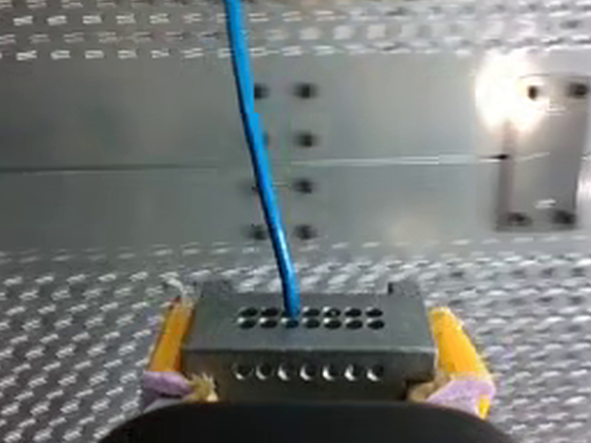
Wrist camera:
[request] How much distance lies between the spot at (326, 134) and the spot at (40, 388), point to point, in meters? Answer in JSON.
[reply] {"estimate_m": 0.256}
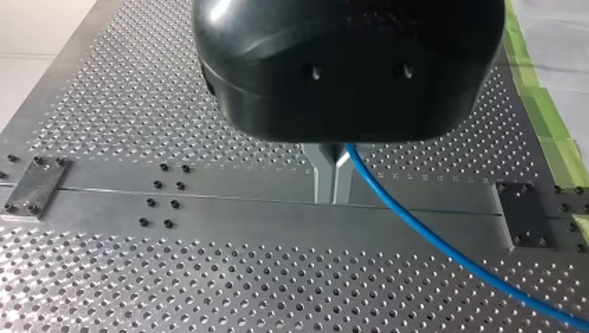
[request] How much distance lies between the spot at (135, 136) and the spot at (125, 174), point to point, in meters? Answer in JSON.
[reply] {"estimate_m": 0.072}
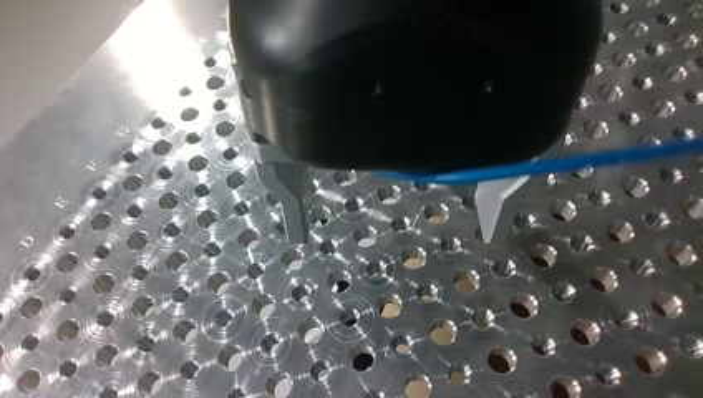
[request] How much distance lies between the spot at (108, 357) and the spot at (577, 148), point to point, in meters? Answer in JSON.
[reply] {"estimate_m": 0.190}
